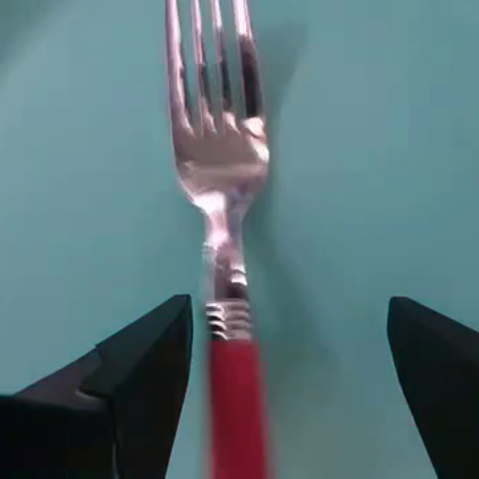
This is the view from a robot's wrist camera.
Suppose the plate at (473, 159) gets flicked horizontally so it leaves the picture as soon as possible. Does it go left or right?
Right.

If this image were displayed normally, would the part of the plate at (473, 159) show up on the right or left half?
Right.

